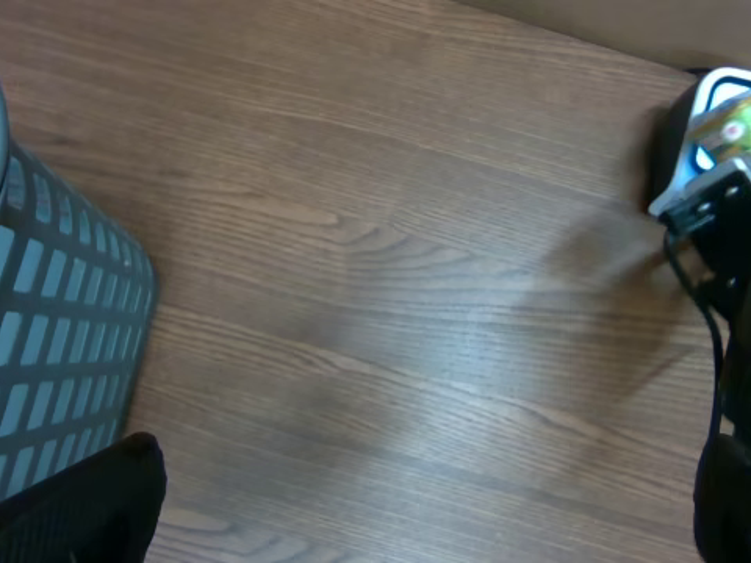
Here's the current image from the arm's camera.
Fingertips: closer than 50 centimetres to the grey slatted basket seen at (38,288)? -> Yes
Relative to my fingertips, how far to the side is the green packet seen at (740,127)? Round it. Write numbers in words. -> Twenty-three centimetres to the right
